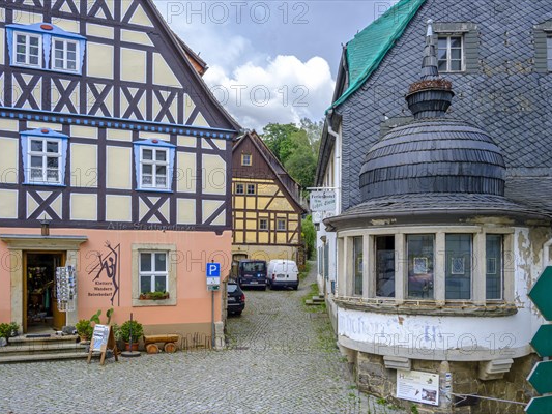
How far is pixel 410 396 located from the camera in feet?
33.9

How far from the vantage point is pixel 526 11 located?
1503 centimetres

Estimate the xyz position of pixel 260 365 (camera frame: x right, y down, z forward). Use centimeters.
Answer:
(-39, 401, 1326)

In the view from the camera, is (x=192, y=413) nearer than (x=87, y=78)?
Yes

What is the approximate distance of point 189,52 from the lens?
17.7 meters

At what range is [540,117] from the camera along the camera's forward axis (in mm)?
14752

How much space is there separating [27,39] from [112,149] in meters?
3.62

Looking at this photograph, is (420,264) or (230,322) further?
(230,322)

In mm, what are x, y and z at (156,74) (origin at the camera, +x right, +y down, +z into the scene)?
(-3523, -3935, 15489)

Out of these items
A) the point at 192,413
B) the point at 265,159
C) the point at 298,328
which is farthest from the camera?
the point at 265,159

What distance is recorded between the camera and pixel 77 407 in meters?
9.79

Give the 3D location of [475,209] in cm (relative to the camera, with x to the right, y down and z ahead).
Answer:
(372, 5, 985)

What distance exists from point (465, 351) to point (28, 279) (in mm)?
13536

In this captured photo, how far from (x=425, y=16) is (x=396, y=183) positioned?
20.1ft

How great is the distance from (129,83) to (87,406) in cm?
913

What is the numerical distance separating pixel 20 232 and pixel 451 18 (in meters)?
13.2

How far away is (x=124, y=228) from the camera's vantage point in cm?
1512

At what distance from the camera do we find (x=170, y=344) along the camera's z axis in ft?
49.0

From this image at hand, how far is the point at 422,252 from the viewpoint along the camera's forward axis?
10.5 meters

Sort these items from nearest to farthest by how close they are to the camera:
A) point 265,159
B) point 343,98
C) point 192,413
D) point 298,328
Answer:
point 192,413 < point 343,98 < point 298,328 < point 265,159

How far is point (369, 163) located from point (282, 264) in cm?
1845

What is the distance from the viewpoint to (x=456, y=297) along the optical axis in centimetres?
1028

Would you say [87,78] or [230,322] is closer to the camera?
[87,78]
